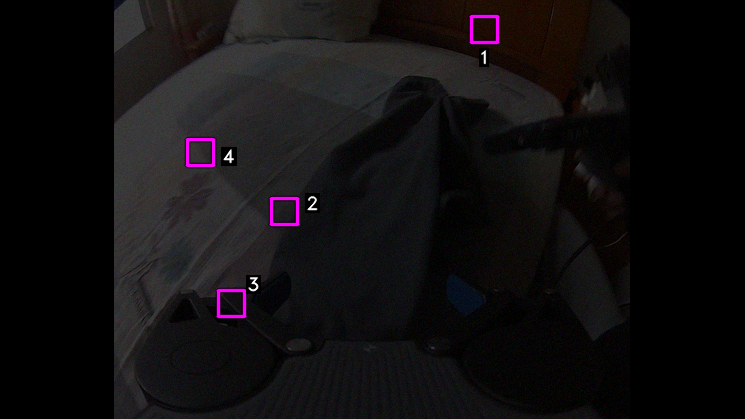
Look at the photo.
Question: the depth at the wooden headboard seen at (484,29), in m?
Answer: 0.483

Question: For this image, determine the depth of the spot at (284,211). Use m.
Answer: 0.297

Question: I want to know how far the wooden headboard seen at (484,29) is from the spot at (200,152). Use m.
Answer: 0.802

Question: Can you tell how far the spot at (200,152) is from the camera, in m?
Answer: 0.371

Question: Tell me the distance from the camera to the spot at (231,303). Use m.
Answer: 0.075

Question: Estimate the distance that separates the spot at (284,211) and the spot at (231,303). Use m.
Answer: 0.233

